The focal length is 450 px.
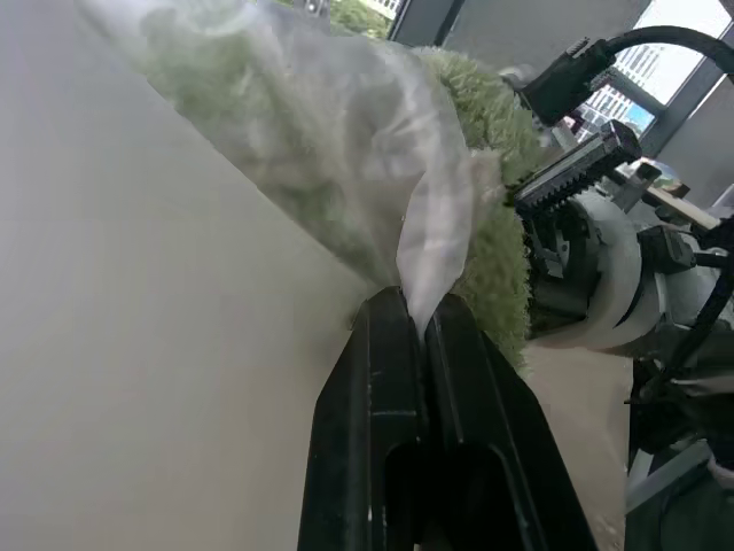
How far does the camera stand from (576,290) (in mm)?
172

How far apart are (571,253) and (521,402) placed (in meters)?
0.122

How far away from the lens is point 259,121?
9.4 centimetres

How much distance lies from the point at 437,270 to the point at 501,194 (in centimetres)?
2.8

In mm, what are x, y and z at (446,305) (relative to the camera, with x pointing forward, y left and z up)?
(78, -14, -5)

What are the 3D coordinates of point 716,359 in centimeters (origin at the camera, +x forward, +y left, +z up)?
(20.1, -15.9, -3.8)

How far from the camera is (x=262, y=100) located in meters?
0.093

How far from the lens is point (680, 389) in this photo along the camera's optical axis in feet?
0.716

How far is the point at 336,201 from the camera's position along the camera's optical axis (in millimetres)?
98

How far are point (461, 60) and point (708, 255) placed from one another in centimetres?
14.6

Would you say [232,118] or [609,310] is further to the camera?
[609,310]

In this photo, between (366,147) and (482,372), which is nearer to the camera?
(482,372)

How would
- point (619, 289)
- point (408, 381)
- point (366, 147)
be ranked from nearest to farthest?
1. point (408, 381)
2. point (366, 147)
3. point (619, 289)

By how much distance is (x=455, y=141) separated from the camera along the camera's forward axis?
0.087 metres

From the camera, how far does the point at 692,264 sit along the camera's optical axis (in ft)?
0.578

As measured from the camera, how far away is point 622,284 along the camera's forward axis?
0.561ft

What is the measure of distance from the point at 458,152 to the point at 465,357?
0.041 meters

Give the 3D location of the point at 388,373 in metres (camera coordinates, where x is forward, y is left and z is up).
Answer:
(0.066, -0.003, -0.014)

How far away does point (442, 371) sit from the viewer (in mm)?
66

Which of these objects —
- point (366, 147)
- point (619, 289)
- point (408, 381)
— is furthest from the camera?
point (619, 289)

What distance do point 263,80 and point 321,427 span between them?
0.069 meters

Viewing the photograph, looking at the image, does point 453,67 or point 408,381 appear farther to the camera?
point 453,67
